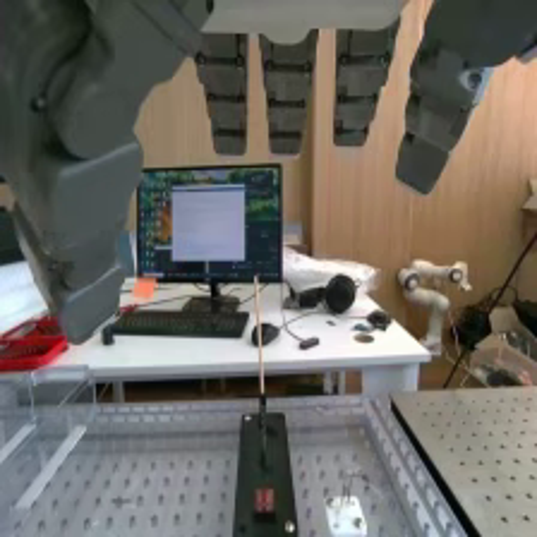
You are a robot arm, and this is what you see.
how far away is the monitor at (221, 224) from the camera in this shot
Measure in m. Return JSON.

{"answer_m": 1.212}

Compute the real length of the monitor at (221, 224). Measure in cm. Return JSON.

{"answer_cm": 54.5}

